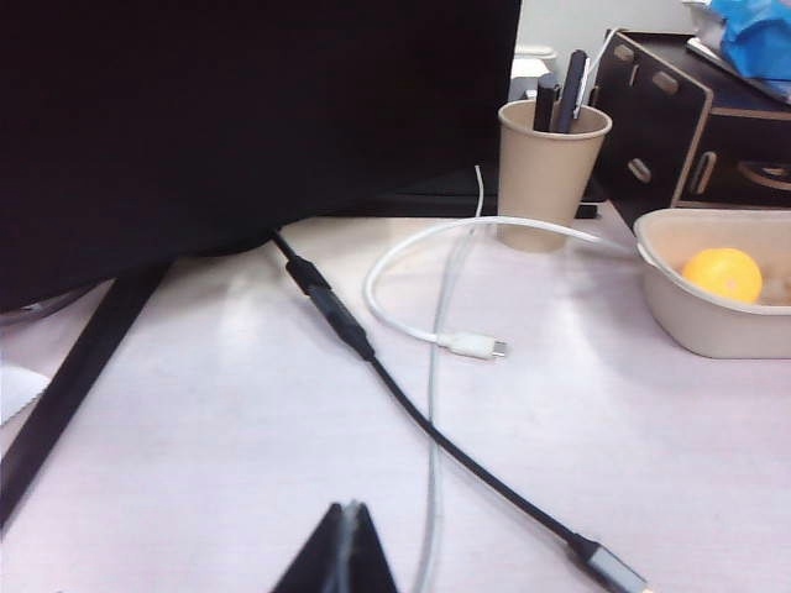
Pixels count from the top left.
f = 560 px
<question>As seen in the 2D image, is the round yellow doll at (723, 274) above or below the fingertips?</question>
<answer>above</answer>
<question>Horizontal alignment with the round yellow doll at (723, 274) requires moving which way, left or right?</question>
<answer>right</answer>
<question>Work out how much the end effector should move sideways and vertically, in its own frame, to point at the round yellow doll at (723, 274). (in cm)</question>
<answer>19.4 to the right and 7.0 down</answer>
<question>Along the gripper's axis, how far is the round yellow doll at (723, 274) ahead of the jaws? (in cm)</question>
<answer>23.5</answer>
